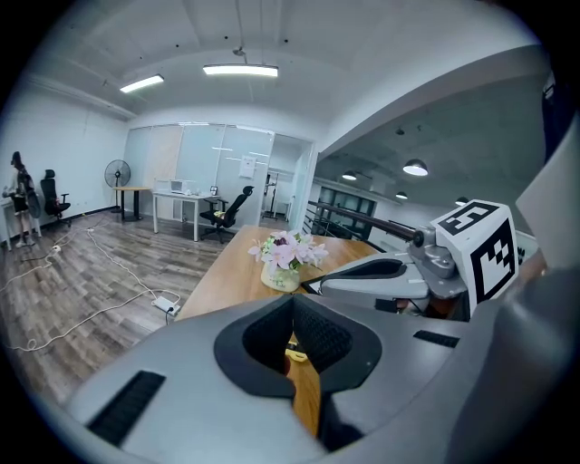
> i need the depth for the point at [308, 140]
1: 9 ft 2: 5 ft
1
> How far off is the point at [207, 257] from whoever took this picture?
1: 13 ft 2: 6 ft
2
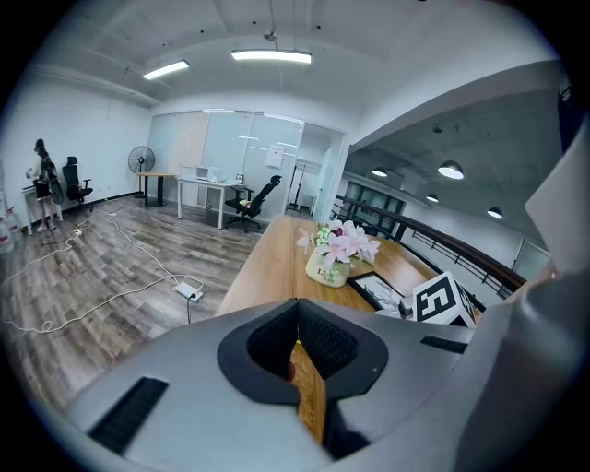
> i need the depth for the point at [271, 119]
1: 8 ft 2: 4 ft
1
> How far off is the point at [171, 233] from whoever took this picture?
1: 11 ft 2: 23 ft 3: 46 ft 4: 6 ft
4
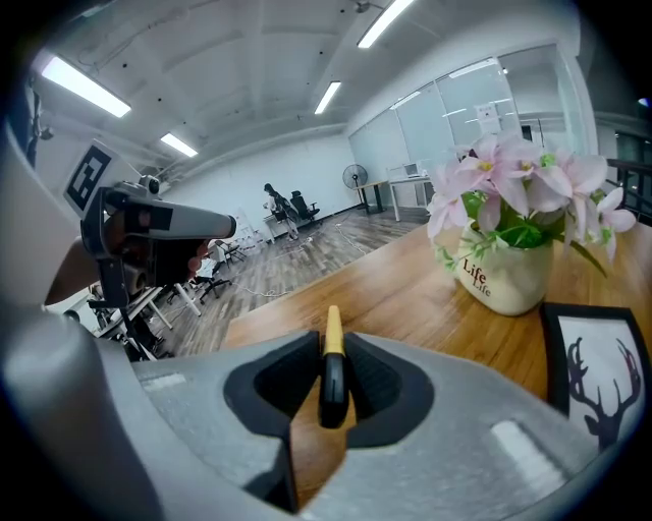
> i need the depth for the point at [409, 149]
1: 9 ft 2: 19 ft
1
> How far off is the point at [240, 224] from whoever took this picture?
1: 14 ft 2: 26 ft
1
